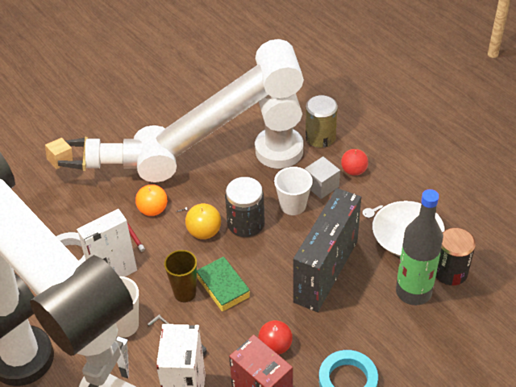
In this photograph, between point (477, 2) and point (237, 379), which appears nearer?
point (237, 379)

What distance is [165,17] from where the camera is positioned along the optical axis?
8.319ft

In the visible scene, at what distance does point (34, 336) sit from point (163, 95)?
79.0 cm

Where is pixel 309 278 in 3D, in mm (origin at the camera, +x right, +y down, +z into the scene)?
(102, 169, 1787)

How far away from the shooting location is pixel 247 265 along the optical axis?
194.6 centimetres

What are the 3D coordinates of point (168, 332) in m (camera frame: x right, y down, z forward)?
(-0.162, 0.253, 1.633)

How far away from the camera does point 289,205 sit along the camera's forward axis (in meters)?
2.007

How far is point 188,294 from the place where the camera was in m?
1.863

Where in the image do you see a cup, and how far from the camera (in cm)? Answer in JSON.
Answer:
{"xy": [293, 185], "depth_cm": 205.2}

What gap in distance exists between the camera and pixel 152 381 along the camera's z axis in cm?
176.3

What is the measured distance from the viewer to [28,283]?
1.231 meters

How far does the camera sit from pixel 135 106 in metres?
2.294

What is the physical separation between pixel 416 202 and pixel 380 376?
432 millimetres

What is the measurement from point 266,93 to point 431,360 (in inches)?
26.36

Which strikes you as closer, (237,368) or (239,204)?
(237,368)

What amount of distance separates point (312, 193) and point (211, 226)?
26.9cm

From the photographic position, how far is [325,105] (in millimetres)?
2116
